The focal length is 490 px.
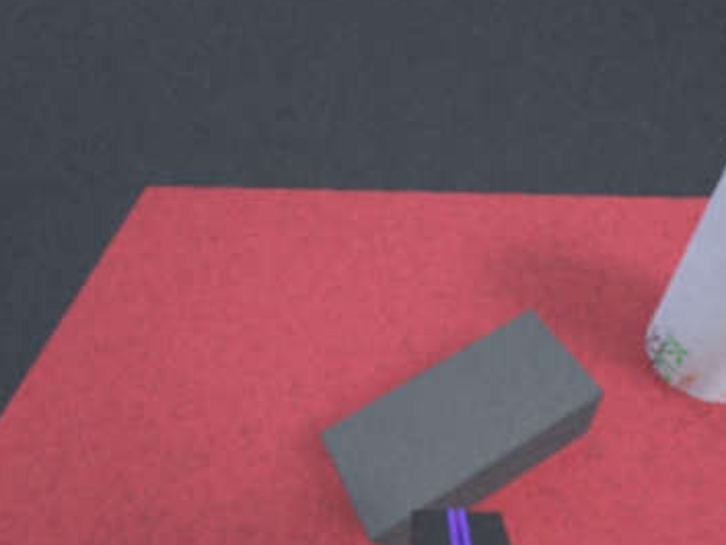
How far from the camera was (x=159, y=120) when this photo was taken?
185.8cm

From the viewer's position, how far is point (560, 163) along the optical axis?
4.221ft

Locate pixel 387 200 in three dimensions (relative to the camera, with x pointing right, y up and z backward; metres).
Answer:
(0.017, 0.045, -0.317)

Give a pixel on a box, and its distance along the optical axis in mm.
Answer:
(461, 428), 170 mm

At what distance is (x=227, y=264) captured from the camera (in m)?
0.317

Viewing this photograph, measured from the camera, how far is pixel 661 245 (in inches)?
9.74

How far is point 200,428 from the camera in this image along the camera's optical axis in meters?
0.251

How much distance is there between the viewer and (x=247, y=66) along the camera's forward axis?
1946 mm

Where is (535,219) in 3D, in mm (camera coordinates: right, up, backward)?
(101, 31, -279)

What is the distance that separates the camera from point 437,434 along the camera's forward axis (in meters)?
0.171

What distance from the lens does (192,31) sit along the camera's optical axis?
2.211 metres
